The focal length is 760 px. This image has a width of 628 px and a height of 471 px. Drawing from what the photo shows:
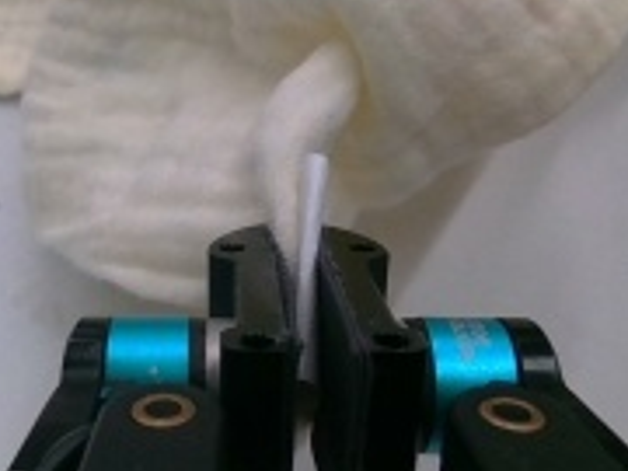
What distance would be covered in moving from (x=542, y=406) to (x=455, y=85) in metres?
0.085

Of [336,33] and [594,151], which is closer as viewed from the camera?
[336,33]

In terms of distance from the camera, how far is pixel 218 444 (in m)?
0.066

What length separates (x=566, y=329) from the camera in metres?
0.184

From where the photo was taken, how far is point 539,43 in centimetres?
14.4

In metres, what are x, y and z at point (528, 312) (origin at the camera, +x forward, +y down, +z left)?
(0.186, 0.018, -0.050)

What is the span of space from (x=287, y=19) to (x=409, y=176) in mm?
42

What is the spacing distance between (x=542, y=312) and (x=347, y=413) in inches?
4.49

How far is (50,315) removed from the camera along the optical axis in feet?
0.577

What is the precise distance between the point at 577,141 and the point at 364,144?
0.286ft

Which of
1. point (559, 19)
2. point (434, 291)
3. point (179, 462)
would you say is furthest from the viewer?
point (434, 291)

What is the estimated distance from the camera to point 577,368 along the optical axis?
178mm

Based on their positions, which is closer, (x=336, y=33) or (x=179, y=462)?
(x=179, y=462)

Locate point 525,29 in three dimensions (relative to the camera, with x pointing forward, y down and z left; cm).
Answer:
(14.3, -3.7, -3.7)

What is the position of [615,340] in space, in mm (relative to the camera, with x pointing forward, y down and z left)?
(183, 24, -68)

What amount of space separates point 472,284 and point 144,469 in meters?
0.137

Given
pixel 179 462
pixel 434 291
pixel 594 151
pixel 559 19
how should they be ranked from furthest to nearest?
pixel 594 151, pixel 434 291, pixel 559 19, pixel 179 462

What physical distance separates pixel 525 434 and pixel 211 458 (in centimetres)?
2.9

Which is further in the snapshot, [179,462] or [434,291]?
[434,291]

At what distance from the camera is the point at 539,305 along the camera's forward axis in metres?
0.187

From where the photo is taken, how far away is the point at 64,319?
0.575ft

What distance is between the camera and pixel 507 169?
0.696ft

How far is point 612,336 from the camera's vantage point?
184 millimetres
